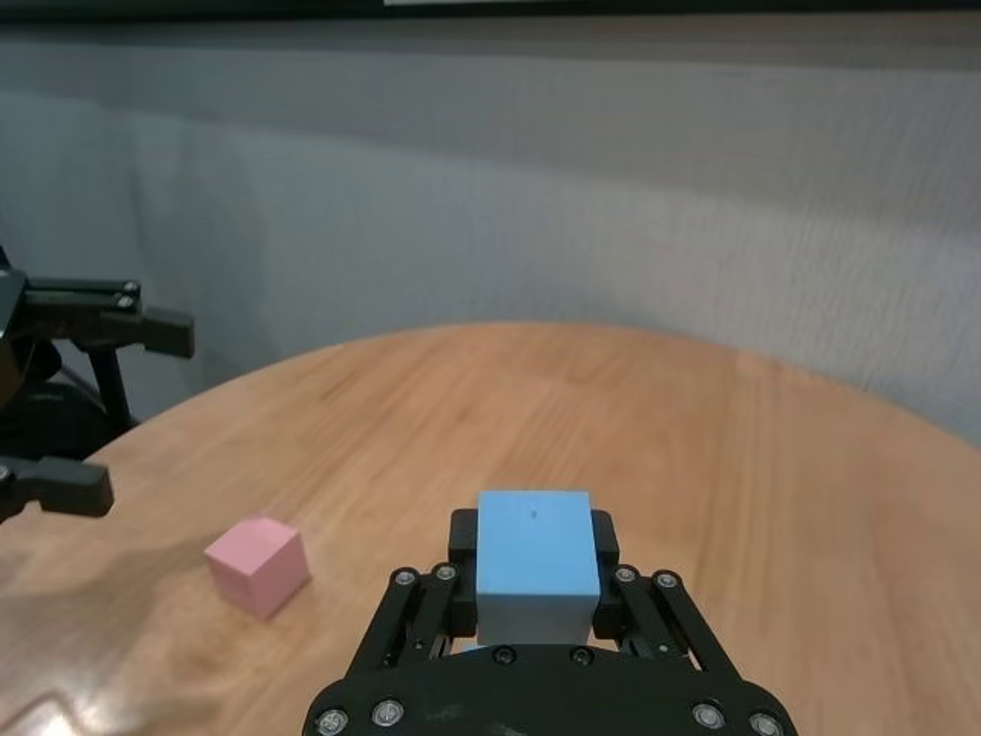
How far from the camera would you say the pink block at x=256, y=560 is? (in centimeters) 26.5
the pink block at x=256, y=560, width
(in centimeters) 4.4
